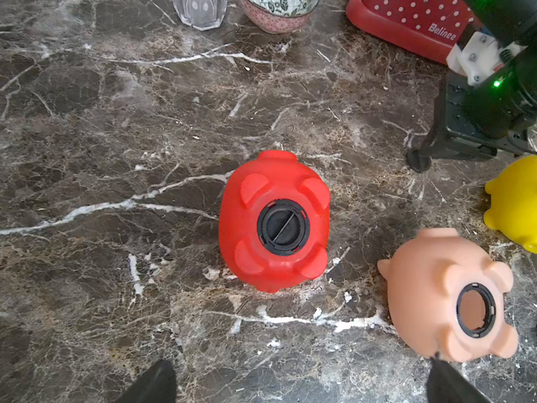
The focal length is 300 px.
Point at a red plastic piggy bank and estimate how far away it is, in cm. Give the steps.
Pixel: (273, 221)
Edges: (219, 220), (329, 222)
Apparent size = sqrt((329 - 219)^2 + (222 - 220)^2) = 110 px
Actual size ≈ 9.4 cm
Depth = focal length * actual size / apparent size = 300 * 9.4 / 110 = 25.6 cm
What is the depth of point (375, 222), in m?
0.378
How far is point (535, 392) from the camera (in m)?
0.358
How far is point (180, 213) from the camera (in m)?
0.324
